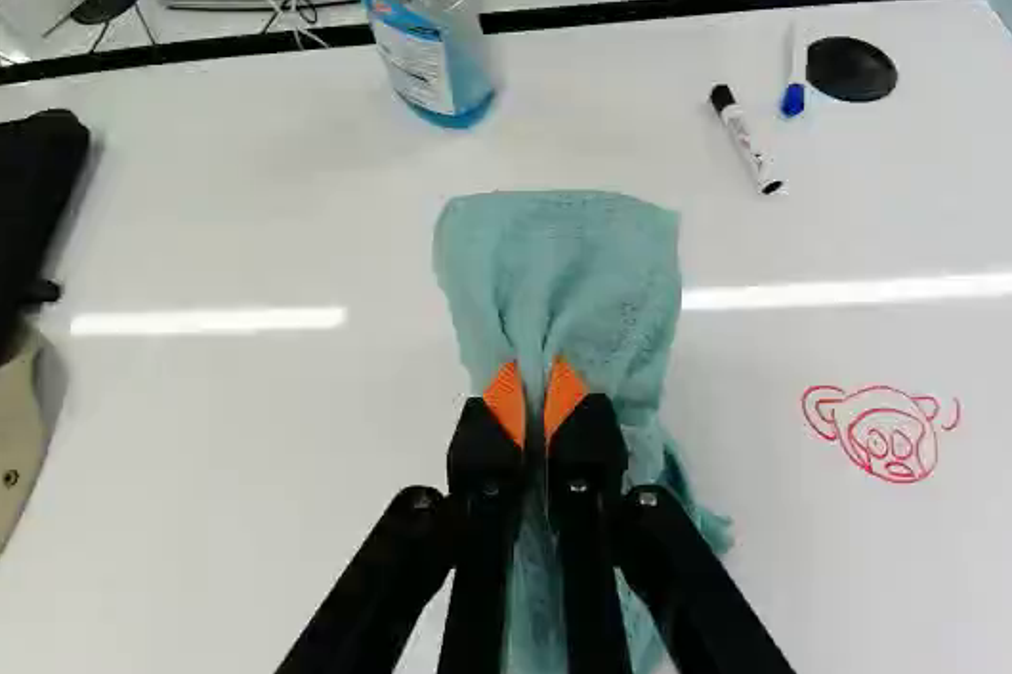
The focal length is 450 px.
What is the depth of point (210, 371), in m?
0.347
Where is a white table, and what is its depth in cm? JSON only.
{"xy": [249, 478], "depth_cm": 31.4}
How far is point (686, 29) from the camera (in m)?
0.475
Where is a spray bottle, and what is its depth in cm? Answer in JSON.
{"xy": [421, 50], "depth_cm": 36.2}
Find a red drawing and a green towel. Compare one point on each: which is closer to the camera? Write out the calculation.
Red drawing: at (886, 434), depth ≈ 30.6 cm
Green towel: at (562, 277), depth ≈ 15.5 cm
Comparison: 15.5 < 30.6
Closer: green towel
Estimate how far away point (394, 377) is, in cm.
33.9
